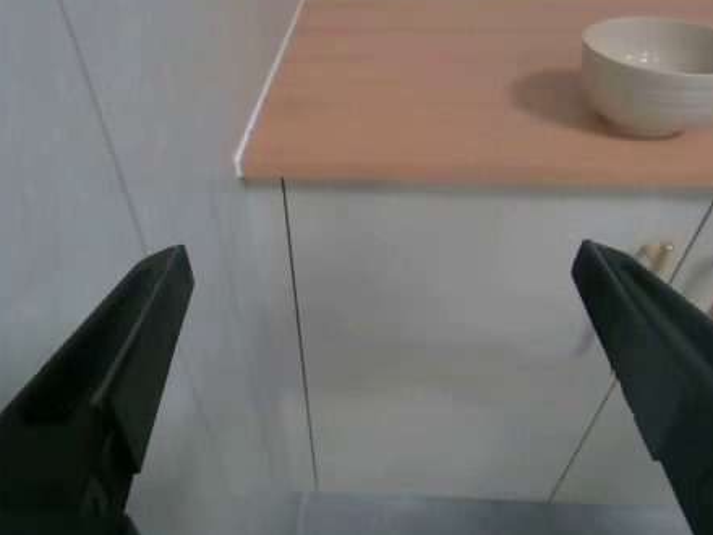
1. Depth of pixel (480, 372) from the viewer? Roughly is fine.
0.63 metres.
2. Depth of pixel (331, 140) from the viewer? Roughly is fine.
0.49 metres.
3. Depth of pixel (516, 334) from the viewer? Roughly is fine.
0.59 metres.
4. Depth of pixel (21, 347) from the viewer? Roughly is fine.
0.20 metres.
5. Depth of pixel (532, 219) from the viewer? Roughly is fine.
0.48 metres.
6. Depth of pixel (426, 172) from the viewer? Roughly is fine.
0.45 metres.
